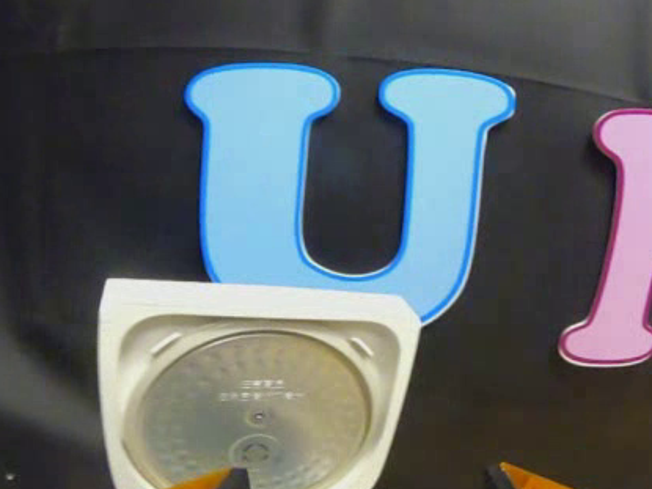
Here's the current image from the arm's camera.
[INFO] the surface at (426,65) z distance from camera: 47.2 centimeters
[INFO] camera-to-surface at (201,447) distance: 36.7 centimeters
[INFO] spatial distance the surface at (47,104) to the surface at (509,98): 55.6 centimeters
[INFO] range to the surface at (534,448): 52.2 centimeters
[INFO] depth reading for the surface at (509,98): 45.6 centimeters
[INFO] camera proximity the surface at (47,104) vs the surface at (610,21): the surface at (610,21)
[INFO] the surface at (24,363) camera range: 63.5 centimeters
